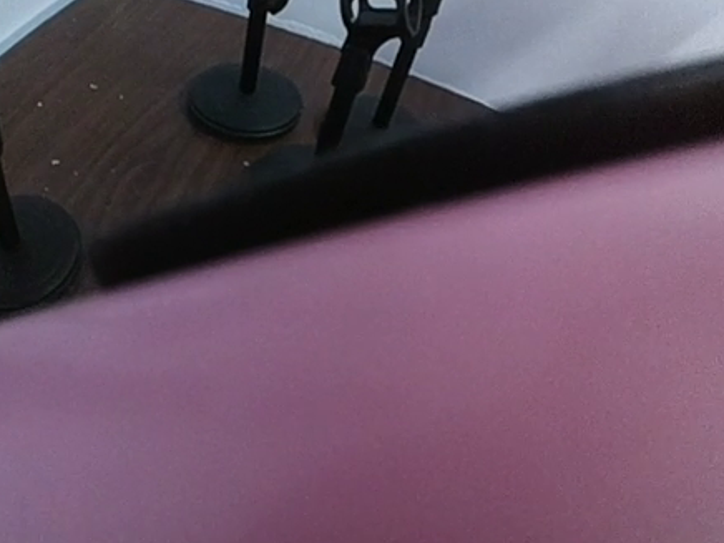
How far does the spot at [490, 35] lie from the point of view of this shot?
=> 0.658 metres
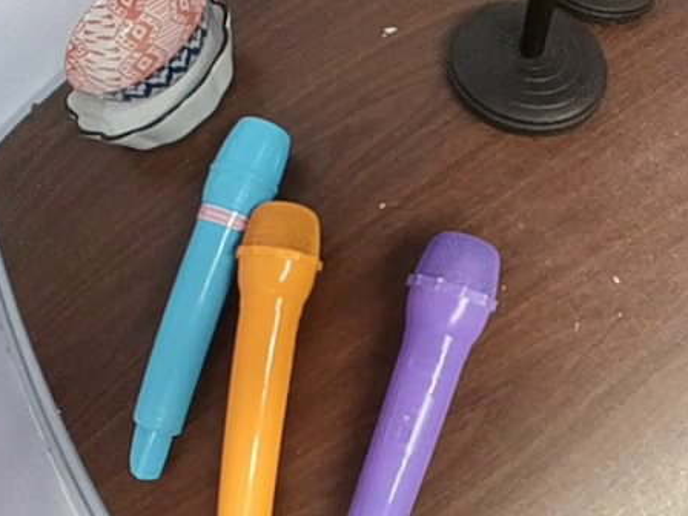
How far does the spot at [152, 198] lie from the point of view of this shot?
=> 0.362 metres
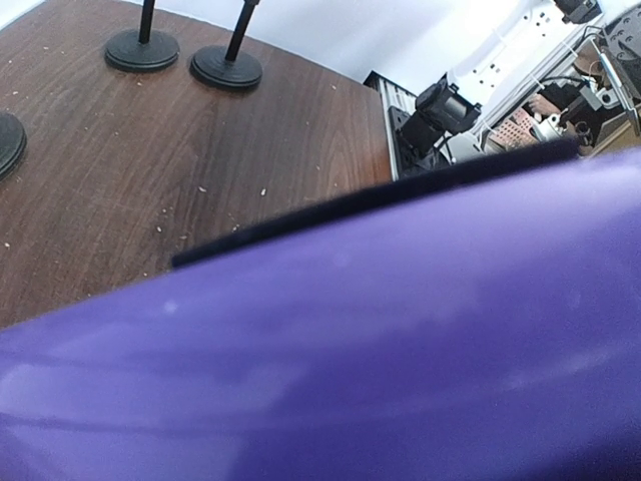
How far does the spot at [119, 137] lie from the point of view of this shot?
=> 0.310 metres
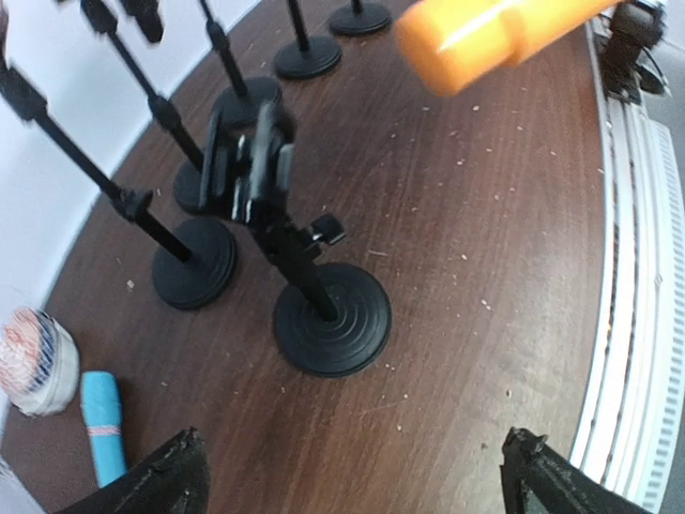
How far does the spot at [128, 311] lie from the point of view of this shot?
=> 0.385 metres
